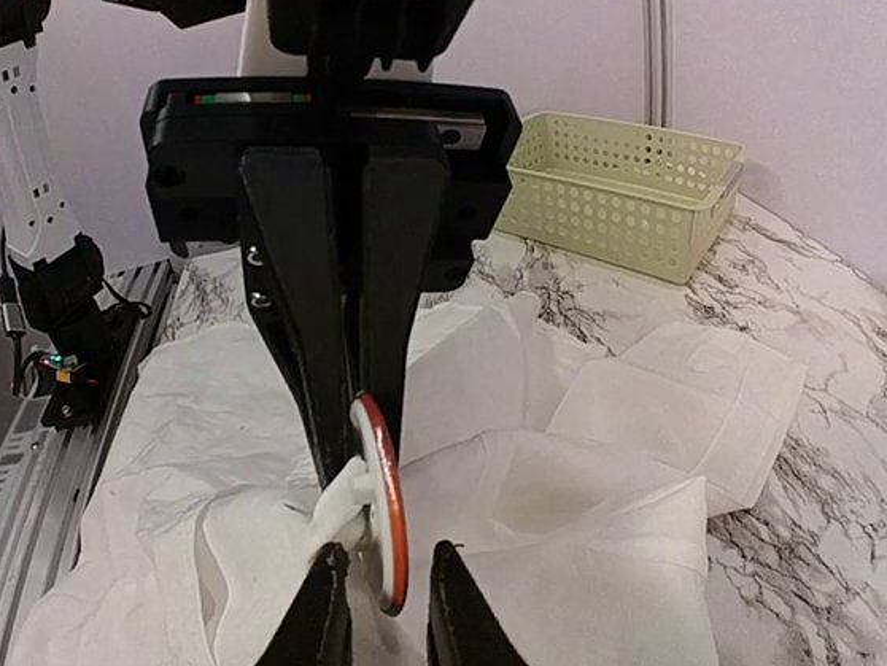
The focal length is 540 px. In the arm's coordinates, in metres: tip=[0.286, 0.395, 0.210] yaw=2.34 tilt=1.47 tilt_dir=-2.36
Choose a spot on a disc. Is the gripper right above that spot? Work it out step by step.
Disc: at (372, 418)
Going straight down, the gripper lands at: (387, 564)
Offset right in the picture ≈ 0.002 m
Offset up in the picture ≈ 0.016 m
Picture right, in the arm's axes = (cos(yaw), sin(yaw)) = (cos(2.34), sin(2.34)) = (-0.696, 0.718)
Picture up, in the arm's axes = (-sin(yaw), cos(yaw)) = (-0.718, -0.696)
Move = offset right · picture right + offset up · picture up = 0.002 · (-0.696, 0.718) + 0.016 · (-0.718, -0.696) = (-0.013, -0.010) m
Target = tip + move = (0.286, 0.395) + (-0.013, -0.010) = (0.273, 0.385) m
Length of the move = √((-0.013)² + (-0.010)²) = 0.016 m
Lined up (within 0.02 m)? 0.016 < 0.02, so yes
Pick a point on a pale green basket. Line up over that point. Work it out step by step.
Pale green basket: at (635, 196)
Going straight down, the gripper lands at: (387, 564)
Offset right in the picture ≈ 0.209 m
Offset up in the picture ≈ 0.357 m
Picture right, in the arm's axes = (cos(yaw), sin(yaw)) = (cos(2.34), sin(2.34)) = (-0.696, 0.718)
Picture up, in the arm's axes = (-sin(yaw), cos(yaw)) = (-0.718, -0.696)
Move = offset right · picture right + offset up · picture up = 0.209 · (-0.696, 0.718) + 0.357 · (-0.718, -0.696) = (-0.402, -0.098) m
Target = tip + move = (0.286, 0.395) + (-0.402, -0.098) = (-0.116, 0.297) m
Length of the move = √((-0.402)² + (-0.098)²) = 0.414 m
Lined up before moving (within 0.02 m)? 0.414 ≥ 0.02, so no
